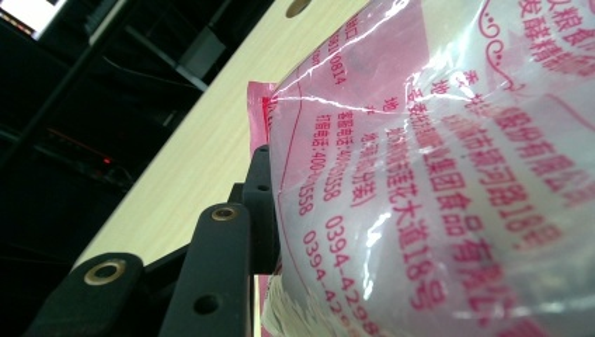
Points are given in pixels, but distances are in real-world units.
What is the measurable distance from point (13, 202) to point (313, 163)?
1521mm

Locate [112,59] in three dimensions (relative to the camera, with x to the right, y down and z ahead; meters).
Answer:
(-0.918, -0.543, 1.504)

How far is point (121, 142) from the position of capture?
1669 millimetres

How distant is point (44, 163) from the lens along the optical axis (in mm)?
1224

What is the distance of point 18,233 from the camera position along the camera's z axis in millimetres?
1161

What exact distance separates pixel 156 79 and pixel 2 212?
3.034 ft

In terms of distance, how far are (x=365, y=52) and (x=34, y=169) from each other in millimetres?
1522

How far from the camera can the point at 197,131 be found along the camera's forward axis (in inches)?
17.34

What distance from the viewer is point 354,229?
2.59 inches

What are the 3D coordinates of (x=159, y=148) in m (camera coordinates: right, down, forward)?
(-0.767, -0.115, 1.687)

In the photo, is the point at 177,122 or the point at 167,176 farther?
the point at 177,122

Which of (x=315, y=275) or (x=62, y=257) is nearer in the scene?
(x=315, y=275)

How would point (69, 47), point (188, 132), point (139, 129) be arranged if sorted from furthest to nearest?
1. point (139, 129)
2. point (69, 47)
3. point (188, 132)

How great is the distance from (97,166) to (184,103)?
627mm

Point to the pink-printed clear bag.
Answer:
(451, 174)

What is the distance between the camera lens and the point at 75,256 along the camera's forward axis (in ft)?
4.171

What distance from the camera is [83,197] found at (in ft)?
4.276

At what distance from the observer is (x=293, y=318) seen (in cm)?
8.0
